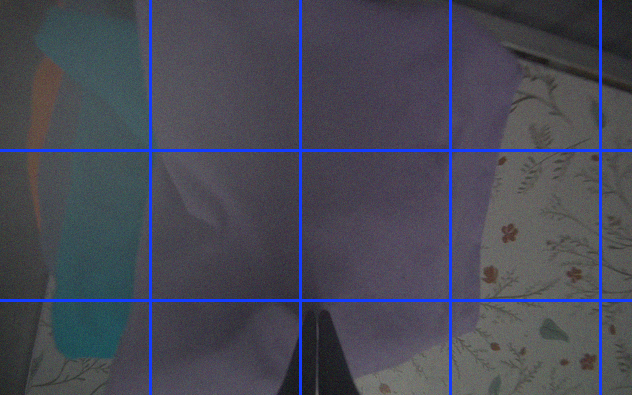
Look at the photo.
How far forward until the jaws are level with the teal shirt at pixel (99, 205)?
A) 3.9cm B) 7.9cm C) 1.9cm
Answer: A
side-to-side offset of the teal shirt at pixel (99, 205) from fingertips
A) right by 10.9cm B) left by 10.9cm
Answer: B
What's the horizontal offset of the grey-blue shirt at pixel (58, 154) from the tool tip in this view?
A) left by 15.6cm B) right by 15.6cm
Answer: A
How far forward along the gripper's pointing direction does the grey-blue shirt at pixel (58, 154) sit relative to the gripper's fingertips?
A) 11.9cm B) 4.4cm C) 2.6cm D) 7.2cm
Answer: D
